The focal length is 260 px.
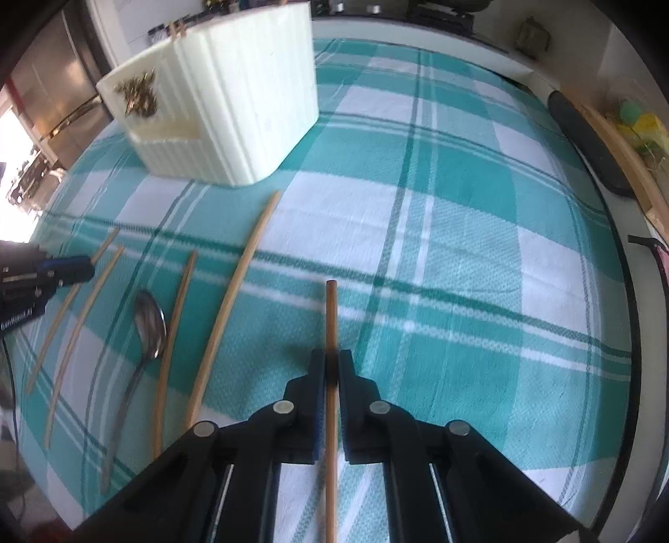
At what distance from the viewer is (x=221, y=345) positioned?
0.135 metres

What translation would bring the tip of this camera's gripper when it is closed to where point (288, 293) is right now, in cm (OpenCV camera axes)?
(-2.5, -3.4, 1.7)

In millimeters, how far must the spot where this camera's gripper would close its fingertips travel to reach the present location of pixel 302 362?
15

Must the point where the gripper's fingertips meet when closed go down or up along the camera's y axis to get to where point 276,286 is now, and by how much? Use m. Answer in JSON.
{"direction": "up", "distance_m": 0.038}

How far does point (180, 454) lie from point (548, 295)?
0.220m

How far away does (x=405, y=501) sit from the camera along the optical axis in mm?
40

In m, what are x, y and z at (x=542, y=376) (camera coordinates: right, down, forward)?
(0.137, 0.056, 0.116)

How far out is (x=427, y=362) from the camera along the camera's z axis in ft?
0.417

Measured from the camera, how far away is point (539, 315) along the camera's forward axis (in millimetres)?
131

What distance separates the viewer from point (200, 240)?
0.164 m

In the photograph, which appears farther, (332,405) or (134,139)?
(134,139)

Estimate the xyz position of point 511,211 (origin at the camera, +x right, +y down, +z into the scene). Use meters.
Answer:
(0.147, -0.062, 0.163)

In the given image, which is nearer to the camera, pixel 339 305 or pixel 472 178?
pixel 339 305

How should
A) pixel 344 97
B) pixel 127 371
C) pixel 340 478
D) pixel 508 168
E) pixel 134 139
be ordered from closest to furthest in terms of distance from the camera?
1. pixel 340 478
2. pixel 127 371
3. pixel 134 139
4. pixel 508 168
5. pixel 344 97

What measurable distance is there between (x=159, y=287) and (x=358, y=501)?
0.600 feet

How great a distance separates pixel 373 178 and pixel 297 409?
16.4 cm

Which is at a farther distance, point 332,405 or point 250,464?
point 332,405

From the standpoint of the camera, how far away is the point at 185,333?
0.454 ft

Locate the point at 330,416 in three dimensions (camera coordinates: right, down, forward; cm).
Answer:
(0.1, 6.4, 11.8)

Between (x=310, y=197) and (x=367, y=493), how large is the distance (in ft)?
0.614

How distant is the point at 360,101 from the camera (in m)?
0.228

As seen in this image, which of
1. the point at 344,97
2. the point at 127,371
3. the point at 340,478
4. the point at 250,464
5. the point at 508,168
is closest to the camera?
the point at 250,464

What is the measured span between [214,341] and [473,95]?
42.8 centimetres

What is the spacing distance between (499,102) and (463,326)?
0.368 m

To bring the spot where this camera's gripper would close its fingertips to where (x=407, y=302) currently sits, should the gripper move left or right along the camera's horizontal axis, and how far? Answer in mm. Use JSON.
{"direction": "right", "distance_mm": 42}

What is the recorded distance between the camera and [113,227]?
179 millimetres

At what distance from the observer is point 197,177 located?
182 mm
